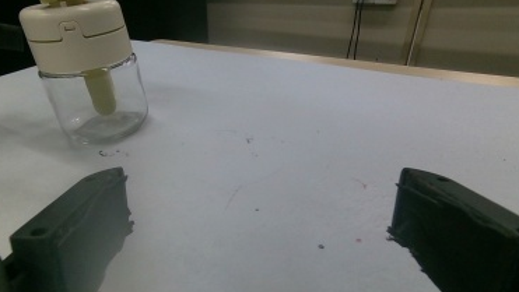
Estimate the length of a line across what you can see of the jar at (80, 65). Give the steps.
True span ≈ 7.9 cm
Edge pixels: (41, 79), (132, 48)
Span in pixels = √((132 - 41)² + (79 - 48)²) = 96 px
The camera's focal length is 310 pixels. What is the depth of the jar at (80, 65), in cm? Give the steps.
Distance = focal length · true span / span in pixels = 310 · 7.9 / 96 = 25.5 cm
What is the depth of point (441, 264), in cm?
7.0
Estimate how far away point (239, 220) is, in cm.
19.2
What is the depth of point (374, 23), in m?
1.30
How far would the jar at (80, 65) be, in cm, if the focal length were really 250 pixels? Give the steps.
Distance = focal length · true span / span in pixels = 250 · 7.9 / 96 = 20.6 cm
